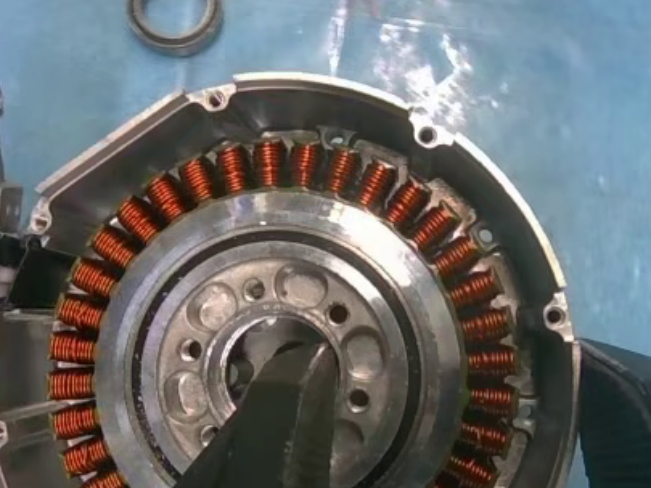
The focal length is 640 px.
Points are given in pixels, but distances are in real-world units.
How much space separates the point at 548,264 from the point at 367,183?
3.4 cm

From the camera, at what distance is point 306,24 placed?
14.4cm

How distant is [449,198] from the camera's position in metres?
0.112

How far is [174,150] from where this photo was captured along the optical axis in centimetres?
11.8

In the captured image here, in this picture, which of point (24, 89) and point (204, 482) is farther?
point (24, 89)

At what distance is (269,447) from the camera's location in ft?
0.232

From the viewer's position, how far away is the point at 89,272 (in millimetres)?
115

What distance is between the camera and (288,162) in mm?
115

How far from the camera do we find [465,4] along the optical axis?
0.464ft

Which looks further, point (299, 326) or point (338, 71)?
point (338, 71)

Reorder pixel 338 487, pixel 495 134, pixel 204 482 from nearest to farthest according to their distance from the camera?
pixel 204 482
pixel 338 487
pixel 495 134

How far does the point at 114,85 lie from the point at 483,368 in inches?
3.90

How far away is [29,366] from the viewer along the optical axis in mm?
114

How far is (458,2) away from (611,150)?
0.153 ft

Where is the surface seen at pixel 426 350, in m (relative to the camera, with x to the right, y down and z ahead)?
(0.017, 0.018, 0.103)

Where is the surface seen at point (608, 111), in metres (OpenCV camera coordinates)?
(0.061, -0.029, 0.133)

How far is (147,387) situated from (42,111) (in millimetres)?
70

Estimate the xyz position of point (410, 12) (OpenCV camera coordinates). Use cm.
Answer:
(1.9, -5.1, 14.3)

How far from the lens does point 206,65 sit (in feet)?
0.469

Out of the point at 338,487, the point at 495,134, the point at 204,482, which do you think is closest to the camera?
the point at 204,482

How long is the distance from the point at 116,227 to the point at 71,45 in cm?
5.2

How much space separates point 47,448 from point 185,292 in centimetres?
3.7

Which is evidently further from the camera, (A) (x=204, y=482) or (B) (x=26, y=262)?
(B) (x=26, y=262)
